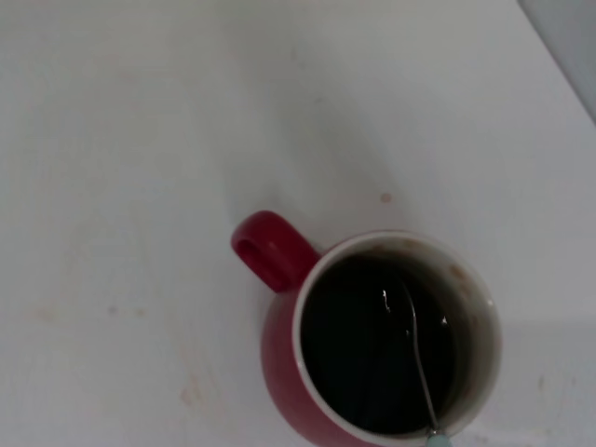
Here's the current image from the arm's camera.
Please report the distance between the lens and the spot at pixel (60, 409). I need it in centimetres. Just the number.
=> 25.8
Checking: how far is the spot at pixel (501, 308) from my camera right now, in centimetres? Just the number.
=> 30.5
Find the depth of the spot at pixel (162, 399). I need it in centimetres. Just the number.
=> 26.6
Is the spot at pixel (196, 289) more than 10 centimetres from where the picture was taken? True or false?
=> True.
